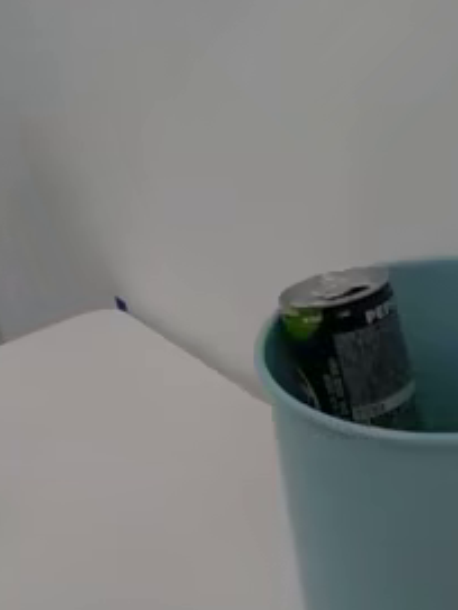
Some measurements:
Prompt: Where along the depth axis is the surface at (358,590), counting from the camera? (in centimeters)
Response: 36.7 centimeters.

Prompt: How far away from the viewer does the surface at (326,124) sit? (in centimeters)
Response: 59.0 centimeters.

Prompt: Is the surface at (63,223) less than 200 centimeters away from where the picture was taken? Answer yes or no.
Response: Yes.

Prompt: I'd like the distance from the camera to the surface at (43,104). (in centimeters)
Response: 102.7 centimeters.

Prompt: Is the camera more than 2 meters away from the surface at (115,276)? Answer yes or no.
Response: No.

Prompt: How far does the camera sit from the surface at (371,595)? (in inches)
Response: 14.3 inches.

